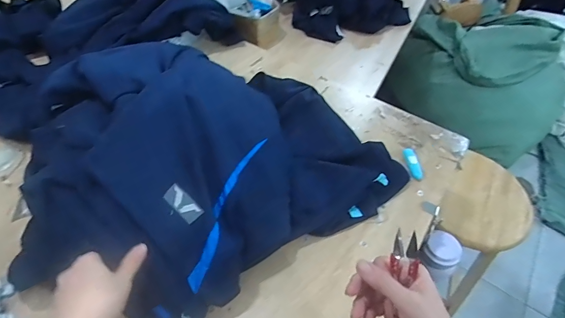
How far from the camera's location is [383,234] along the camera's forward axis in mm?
607

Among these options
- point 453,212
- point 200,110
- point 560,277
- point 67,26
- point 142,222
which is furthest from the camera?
point 560,277

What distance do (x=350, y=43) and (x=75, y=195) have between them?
0.817m

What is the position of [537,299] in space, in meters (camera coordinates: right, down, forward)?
(0.889, 0.488, 1.346)

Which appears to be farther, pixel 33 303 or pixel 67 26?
pixel 67 26

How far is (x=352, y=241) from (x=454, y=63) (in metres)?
1.163

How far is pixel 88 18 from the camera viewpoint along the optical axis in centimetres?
75.9

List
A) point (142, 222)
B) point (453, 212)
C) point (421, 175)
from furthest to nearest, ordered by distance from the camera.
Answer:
point (453, 212)
point (421, 175)
point (142, 222)

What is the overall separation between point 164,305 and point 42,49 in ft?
2.184

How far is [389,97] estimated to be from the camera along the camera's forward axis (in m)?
1.629

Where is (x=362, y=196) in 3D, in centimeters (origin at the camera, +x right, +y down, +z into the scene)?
(13.2, 6.2, 61.4)

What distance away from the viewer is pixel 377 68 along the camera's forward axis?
3.036 feet

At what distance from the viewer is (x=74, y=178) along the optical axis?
42.3 cm

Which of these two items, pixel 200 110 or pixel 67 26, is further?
pixel 67 26

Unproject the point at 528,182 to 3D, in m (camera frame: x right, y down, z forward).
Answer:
(1.086, 0.096, 1.661)

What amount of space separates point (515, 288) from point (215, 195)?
52.60 inches

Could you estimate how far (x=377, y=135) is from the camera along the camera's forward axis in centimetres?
73.4

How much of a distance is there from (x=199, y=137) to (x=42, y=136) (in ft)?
0.778

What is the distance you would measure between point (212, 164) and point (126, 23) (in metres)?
0.497

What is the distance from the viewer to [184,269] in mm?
458

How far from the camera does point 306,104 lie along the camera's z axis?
715mm

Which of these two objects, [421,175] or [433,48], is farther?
[433,48]

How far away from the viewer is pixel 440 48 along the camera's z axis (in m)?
1.463
